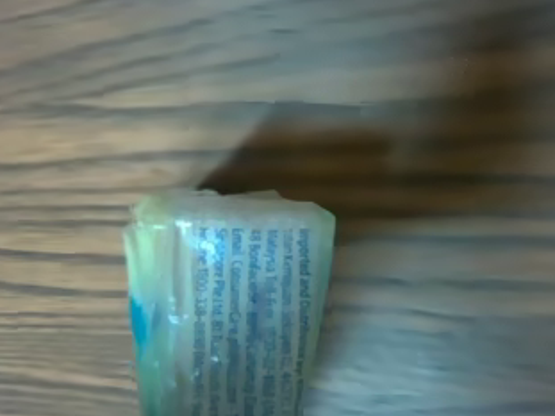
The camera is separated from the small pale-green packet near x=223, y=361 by 2.7 in.
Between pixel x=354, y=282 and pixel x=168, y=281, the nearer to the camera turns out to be pixel x=168, y=281.
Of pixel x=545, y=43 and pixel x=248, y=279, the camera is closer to pixel x=248, y=279.
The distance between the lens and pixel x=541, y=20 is 4.0 in.
